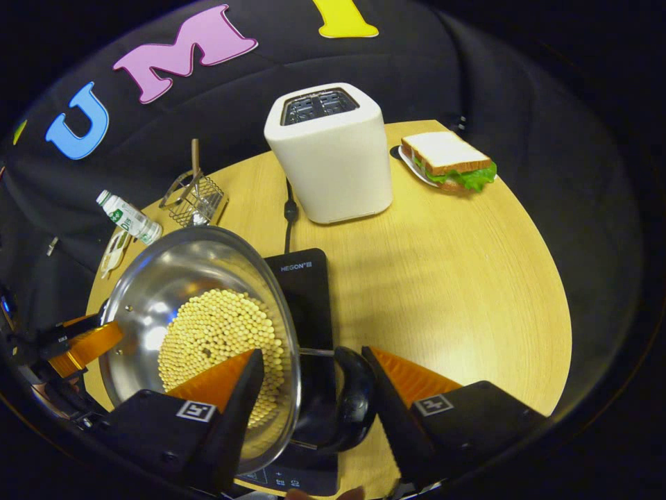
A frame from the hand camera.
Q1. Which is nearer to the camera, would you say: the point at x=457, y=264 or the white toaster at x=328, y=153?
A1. Closer: the white toaster at x=328, y=153

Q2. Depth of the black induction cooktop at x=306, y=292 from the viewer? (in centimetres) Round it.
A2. 22 centimetres, roughly.

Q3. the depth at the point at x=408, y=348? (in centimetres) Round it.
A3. The depth is 21 centimetres.

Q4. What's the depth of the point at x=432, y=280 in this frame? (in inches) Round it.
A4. Somewhere near 10 inches.

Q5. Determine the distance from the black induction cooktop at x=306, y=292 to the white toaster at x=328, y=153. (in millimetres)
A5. 159 millimetres or so.

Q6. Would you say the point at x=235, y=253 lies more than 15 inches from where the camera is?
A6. no

